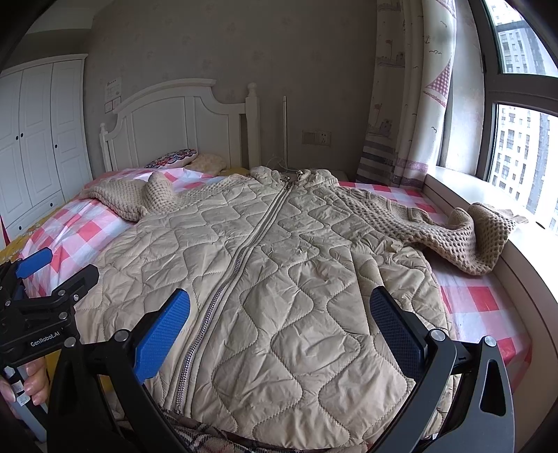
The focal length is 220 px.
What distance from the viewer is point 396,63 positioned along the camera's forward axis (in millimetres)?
637

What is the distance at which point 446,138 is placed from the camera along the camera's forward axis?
2.079 ft

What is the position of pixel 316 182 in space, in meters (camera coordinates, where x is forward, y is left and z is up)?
(0.526, -0.089, 0.127)

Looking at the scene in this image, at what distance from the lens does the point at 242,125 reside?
1178 millimetres

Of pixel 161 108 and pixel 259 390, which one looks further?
pixel 161 108

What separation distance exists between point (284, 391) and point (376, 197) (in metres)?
0.429

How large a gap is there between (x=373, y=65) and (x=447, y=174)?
78.2 centimetres

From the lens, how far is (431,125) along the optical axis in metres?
0.449

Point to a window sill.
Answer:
[523,251]

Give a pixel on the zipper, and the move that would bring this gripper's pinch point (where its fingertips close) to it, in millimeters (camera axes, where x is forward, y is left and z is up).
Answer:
(237,266), offset (155, 59, -9)

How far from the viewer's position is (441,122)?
1.441 feet

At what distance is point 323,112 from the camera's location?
1081 millimetres

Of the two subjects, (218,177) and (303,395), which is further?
(218,177)

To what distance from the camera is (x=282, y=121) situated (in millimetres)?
1142

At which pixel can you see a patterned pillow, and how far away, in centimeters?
(174, 156), 104.6 centimeters

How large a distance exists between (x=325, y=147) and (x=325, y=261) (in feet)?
3.551

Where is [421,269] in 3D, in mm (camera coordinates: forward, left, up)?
(241, -188, -48)

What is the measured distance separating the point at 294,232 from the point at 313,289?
0.450 ft

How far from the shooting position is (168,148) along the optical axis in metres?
1.316

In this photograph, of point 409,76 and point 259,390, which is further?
point 409,76
